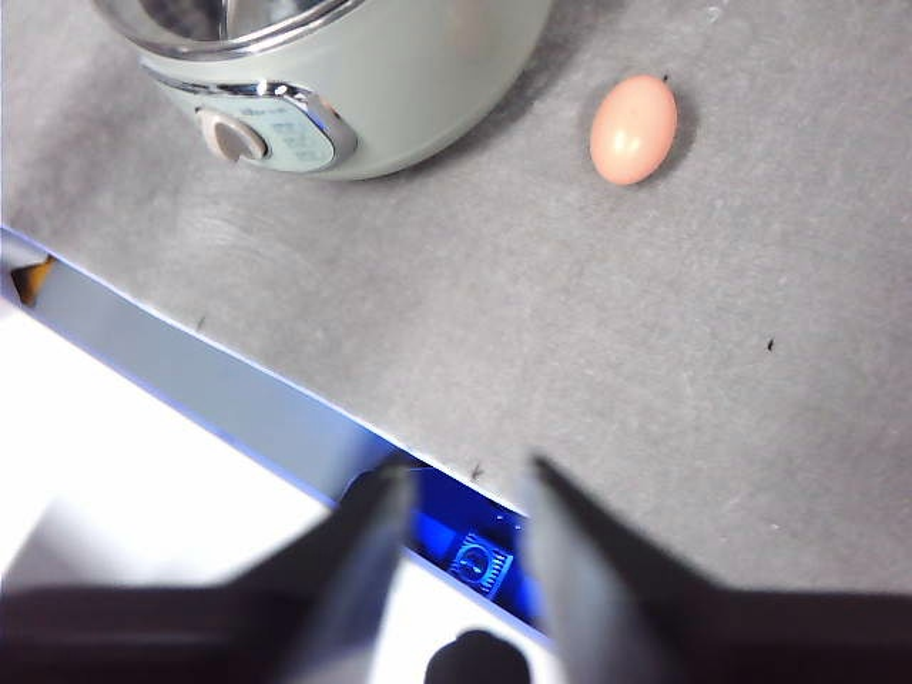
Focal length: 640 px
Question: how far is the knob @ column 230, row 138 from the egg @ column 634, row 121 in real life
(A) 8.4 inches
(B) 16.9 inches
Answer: A

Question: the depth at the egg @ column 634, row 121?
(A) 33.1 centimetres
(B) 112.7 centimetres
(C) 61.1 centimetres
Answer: A

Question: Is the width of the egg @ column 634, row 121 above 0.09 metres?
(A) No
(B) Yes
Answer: A

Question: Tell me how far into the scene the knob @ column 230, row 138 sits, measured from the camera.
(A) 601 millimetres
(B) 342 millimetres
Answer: B

